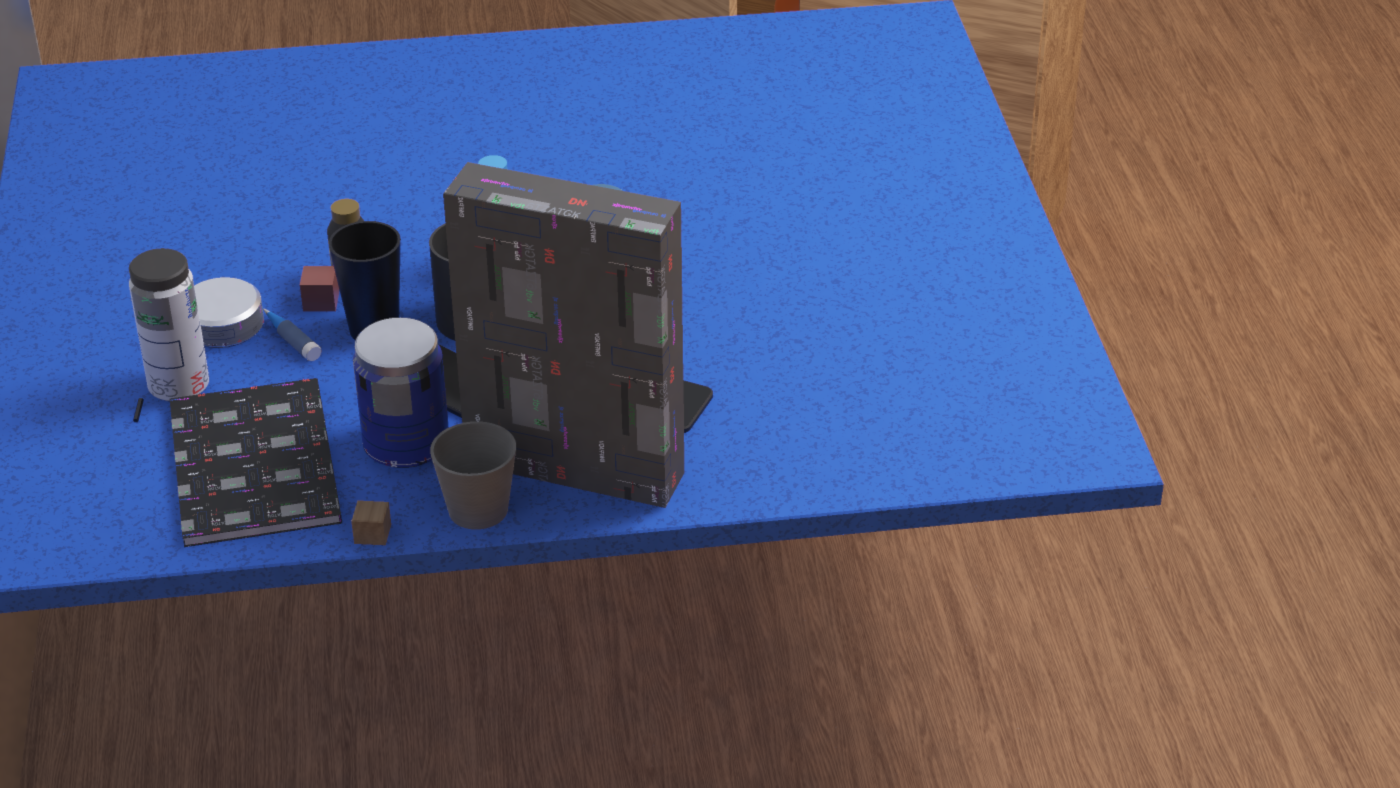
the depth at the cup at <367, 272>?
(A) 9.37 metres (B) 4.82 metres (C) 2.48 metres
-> C
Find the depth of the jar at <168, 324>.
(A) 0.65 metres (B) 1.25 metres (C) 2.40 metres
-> C
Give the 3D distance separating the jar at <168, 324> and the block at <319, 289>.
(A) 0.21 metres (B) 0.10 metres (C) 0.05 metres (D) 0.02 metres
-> A
